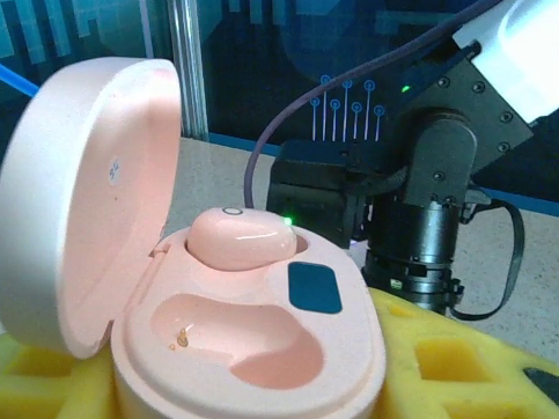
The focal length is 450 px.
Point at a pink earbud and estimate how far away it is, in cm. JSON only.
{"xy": [228, 239], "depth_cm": 8.7}
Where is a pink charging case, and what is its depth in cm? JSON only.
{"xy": [270, 346], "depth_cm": 7.0}
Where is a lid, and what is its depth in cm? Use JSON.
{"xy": [85, 186], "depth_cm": 7.0}
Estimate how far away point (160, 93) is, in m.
0.091
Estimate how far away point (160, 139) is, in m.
0.099
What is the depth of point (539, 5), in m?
0.217
